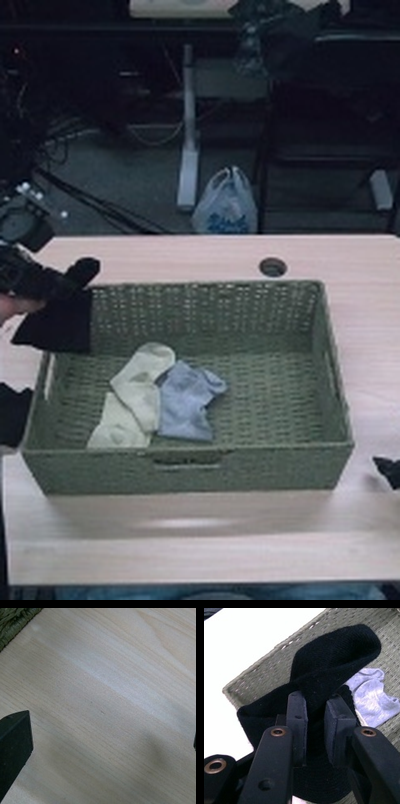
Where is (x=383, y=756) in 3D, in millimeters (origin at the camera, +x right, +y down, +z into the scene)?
(29, 18, 63)

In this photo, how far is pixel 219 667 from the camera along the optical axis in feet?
1.238

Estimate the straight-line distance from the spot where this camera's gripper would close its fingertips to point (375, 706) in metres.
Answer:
0.236

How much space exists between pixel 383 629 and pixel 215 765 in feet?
1.386

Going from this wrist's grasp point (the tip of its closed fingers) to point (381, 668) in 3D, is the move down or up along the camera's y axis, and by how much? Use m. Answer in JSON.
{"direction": "up", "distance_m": 0.083}

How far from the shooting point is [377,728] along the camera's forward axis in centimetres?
33.3

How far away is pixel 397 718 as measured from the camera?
0.337 metres

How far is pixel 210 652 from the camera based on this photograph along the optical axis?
38.6 cm

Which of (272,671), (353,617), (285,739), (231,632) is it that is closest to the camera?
(285,739)

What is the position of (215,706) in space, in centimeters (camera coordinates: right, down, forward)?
(-17.7, 0.1, 35.8)

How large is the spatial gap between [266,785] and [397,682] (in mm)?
369

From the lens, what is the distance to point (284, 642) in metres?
0.254

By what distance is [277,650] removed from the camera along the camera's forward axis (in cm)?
25.6

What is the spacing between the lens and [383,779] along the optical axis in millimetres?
53

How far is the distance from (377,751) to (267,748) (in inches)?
1.61

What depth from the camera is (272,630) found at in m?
0.393

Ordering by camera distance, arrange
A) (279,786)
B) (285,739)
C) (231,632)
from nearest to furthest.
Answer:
(279,786) → (285,739) → (231,632)

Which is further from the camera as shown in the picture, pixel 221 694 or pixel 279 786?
pixel 221 694

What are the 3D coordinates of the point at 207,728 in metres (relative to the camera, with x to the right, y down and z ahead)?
(-0.187, 0.044, 0.348)

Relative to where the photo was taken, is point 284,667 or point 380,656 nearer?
point 284,667

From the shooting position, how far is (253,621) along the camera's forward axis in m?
0.400

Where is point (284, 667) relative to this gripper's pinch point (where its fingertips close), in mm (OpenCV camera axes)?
(-40, -74, 196)

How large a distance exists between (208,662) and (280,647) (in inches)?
8.39

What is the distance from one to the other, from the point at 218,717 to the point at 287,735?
0.322 metres

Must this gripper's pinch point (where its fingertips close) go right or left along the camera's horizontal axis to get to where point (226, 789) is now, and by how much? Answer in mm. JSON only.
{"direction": "left", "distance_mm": 33}

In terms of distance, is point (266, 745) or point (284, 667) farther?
point (284, 667)

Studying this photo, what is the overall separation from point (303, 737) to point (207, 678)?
35.8cm
